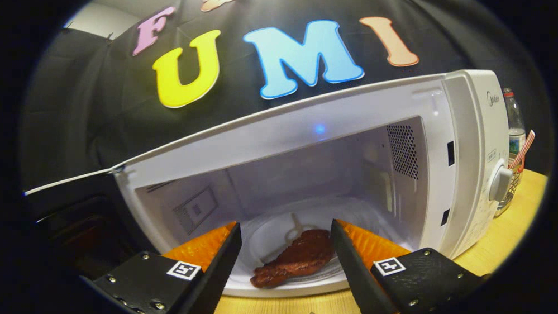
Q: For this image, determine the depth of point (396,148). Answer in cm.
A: 16.8
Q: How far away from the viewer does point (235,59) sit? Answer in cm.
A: 50.7
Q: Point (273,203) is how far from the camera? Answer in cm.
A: 39.1
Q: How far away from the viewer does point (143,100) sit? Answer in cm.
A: 53.8
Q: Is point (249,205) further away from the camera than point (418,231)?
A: yes
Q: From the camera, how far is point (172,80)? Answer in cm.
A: 52.9
